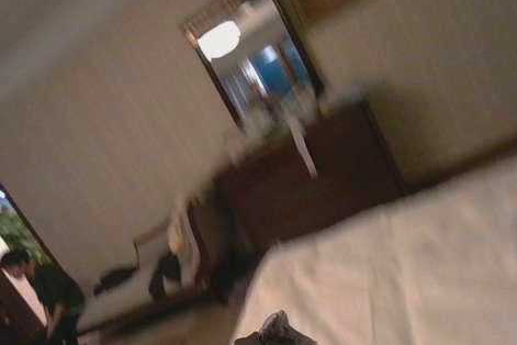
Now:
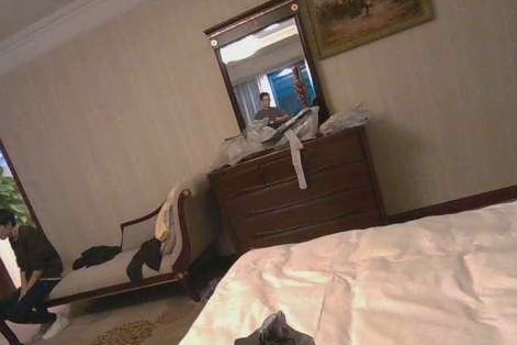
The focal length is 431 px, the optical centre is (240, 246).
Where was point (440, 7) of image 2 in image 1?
out of view
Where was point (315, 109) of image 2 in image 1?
[311, 89]
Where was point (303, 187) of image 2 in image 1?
[313, 174]
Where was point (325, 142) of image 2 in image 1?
[329, 124]
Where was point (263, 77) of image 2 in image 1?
[248, 63]
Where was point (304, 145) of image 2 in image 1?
[308, 131]
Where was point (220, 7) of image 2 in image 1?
[192, 2]
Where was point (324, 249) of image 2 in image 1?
[355, 238]
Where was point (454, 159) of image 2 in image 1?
[465, 113]
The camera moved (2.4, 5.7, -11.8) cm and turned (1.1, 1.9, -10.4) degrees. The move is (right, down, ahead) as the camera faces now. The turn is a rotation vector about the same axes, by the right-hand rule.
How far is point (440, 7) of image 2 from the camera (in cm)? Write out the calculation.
In image 1: out of view, so can't triangulate
Depth by eye ≈ 294.6 cm
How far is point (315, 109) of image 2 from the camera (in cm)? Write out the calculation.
In image 1: (311, 89)
Lens distortion: small
Corrected for the turn = (311, 89) rotated by (-1.1, -1.9, 10.4) degrees = (322, 113)
Disparity in x = 322 - 315 = 7 px, too small to triangulate
Depth by eye ≈ 302.8 cm
